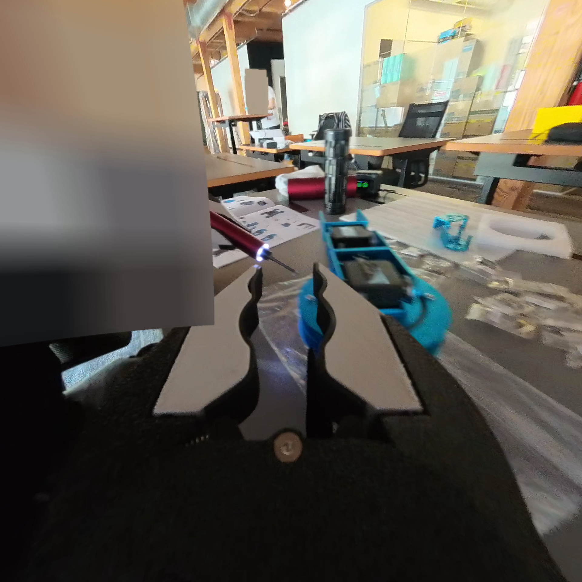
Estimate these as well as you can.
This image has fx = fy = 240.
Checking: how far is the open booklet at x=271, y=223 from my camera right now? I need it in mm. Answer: 583
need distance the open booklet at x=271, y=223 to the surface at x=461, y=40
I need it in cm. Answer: 486.9
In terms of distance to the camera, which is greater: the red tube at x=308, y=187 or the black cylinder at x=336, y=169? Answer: red tube
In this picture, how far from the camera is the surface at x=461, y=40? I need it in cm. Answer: 332.4
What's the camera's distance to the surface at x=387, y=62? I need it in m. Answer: 4.162
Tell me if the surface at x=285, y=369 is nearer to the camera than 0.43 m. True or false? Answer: true
